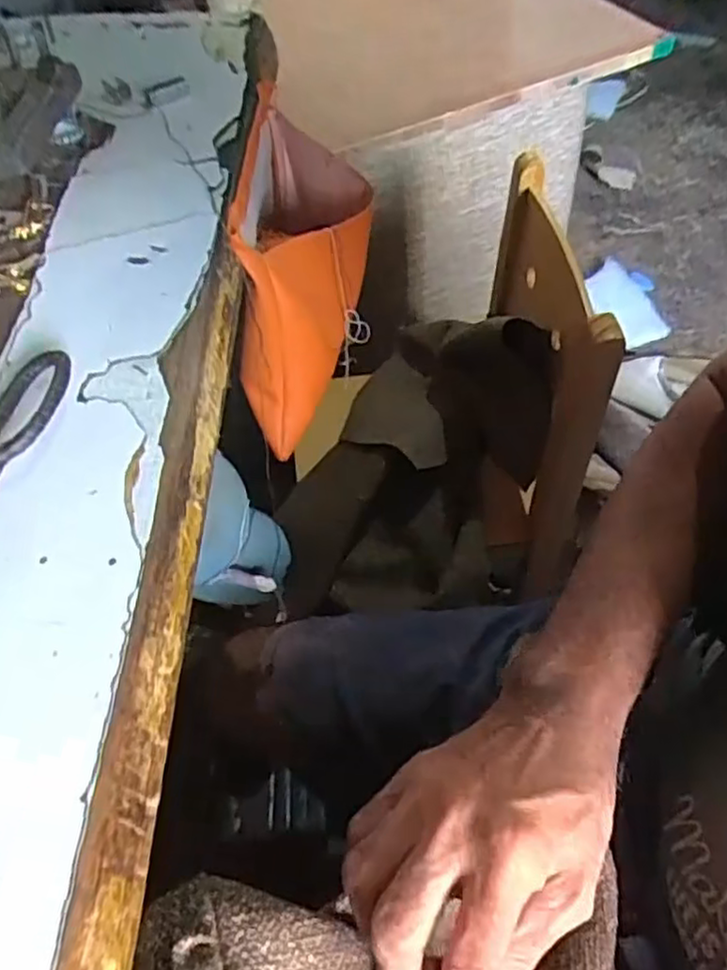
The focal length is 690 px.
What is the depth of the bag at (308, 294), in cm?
53.5
